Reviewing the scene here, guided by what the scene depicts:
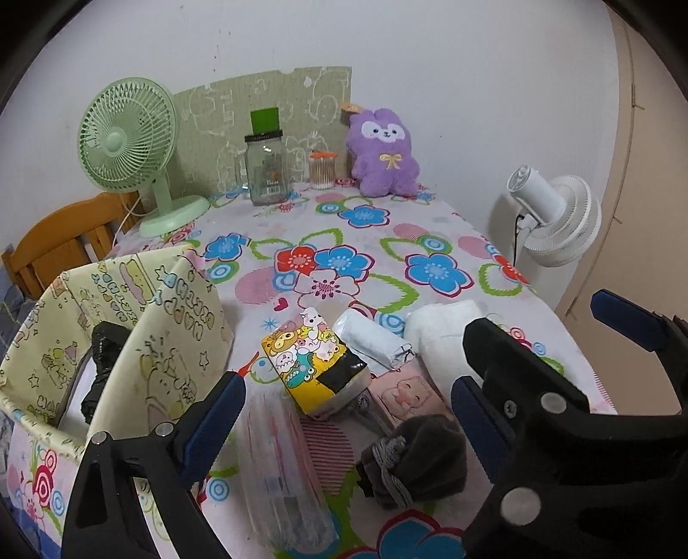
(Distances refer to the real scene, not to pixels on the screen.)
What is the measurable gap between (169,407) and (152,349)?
33 mm

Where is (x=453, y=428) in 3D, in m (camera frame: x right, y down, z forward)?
(0.057, 0.067, 0.120)

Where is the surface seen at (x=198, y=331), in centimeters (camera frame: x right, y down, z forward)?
(-9.8, 2.1, 15.5)

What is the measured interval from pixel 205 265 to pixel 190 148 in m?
0.390

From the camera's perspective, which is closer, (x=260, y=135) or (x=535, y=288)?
(x=260, y=135)

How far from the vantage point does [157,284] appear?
16.7 centimetres

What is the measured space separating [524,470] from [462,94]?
2.444ft

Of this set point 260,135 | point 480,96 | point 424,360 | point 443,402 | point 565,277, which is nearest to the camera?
point 443,402

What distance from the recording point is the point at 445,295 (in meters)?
0.263

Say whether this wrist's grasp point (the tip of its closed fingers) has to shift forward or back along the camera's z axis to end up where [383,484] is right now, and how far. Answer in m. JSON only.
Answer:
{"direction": "back", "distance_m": 0.024}

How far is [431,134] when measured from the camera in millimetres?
540

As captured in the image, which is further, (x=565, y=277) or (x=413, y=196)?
(x=565, y=277)

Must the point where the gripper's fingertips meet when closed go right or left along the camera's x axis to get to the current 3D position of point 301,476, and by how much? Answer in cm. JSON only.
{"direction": "left", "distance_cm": 2.6}

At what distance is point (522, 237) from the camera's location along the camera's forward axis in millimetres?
587

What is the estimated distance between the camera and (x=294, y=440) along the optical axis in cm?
14.6

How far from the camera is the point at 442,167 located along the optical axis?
1.978 ft

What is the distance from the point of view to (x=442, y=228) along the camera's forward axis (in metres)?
0.383

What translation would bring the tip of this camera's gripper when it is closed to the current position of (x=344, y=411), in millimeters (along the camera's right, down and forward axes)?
(-2, 42, 42)

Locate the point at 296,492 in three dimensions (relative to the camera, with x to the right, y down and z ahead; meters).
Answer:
(-0.028, 0.108, 0.119)

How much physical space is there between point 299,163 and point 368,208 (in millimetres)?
249

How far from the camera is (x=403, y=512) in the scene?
11.8 cm

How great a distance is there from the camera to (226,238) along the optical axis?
36.8 centimetres

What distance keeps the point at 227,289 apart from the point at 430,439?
0.829 ft

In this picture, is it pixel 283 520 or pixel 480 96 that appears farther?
pixel 480 96

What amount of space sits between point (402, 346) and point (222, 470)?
0.152m

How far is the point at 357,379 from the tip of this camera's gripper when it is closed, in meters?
0.039

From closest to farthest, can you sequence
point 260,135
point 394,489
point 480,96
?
point 394,489 < point 260,135 < point 480,96
